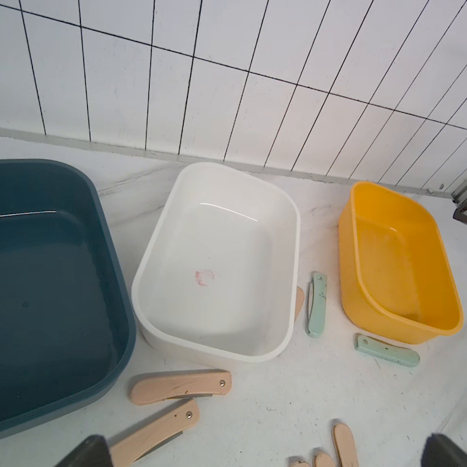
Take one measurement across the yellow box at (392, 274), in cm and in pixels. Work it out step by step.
Actual size ~ 25.1 cm
Edge pixels: (367, 182), (412, 343)
Apparent size = sqrt((412 - 367)**2 + (343 - 182)**2) = 167 px
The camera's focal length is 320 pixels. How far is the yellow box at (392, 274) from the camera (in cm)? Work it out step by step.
Distance from the camera = focal length * actual size / apparent size = 320 * 25.1 / 167 = 48.1 cm
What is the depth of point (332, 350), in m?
0.410
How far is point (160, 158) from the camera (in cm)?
50.1
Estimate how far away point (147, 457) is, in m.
0.286
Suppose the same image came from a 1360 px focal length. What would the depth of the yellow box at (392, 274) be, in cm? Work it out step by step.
Distance from the camera = focal length * actual size / apparent size = 1360 * 25.1 / 167 = 204.4 cm
